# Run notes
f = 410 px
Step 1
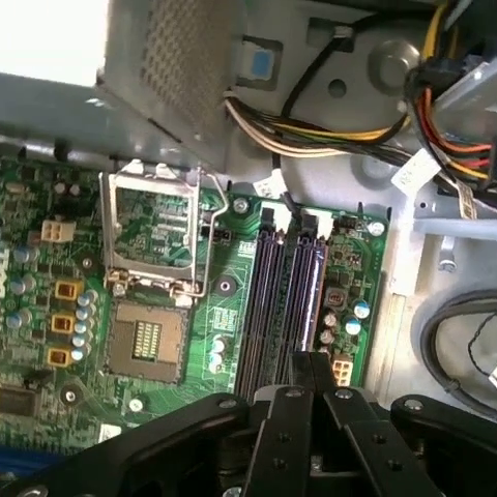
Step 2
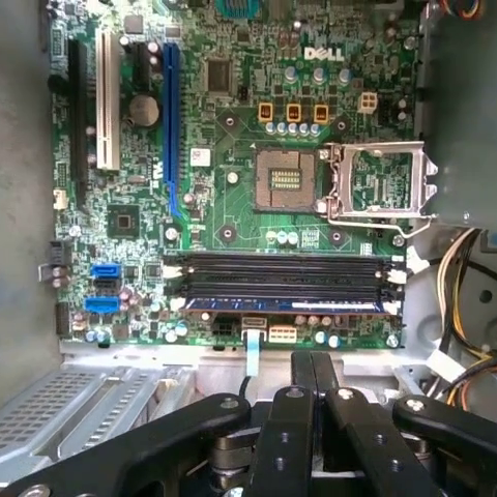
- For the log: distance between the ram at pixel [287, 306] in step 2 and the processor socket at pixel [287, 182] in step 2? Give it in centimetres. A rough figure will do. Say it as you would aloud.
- eight centimetres
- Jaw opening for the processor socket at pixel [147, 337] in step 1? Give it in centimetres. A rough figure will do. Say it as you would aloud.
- four centimetres
